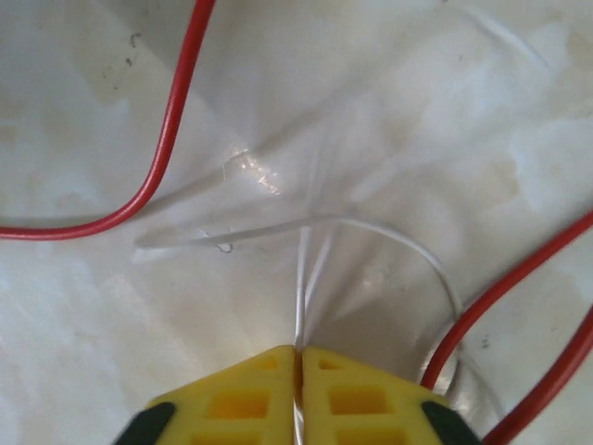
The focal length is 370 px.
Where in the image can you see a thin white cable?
(302, 278)

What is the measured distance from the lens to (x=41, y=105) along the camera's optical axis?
0.09m

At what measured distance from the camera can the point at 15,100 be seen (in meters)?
0.10

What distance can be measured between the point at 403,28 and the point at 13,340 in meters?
0.13

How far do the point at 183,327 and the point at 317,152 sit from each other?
2.23 inches

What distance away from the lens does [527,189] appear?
0.09 meters

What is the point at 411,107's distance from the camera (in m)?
0.09

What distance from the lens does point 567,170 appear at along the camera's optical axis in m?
0.09

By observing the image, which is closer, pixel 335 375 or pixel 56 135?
pixel 335 375

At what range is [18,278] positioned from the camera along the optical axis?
9.6 centimetres

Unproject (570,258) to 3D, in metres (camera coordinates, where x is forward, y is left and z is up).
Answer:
(0.091, -0.069, -0.008)

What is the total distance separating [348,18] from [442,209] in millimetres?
54

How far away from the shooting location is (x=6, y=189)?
0.313 ft

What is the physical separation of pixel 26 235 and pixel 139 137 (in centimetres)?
3.9

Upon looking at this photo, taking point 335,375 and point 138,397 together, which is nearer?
point 335,375

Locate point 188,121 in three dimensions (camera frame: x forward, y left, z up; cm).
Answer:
(9.3, 2.8, 2.7)

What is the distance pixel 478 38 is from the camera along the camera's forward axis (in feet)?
0.30
